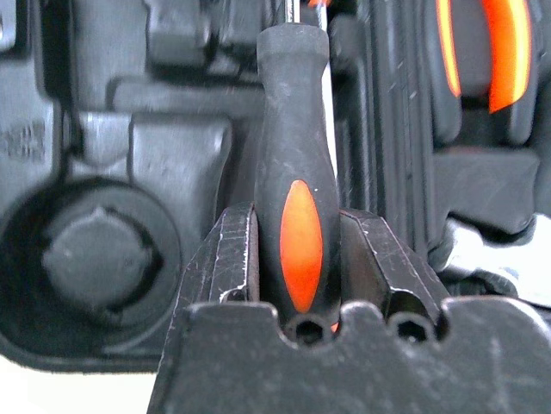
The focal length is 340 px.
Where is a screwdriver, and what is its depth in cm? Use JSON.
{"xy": [295, 187], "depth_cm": 8.1}
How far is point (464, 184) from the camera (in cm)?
13.3
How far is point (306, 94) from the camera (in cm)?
8.6
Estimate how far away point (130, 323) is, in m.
0.108
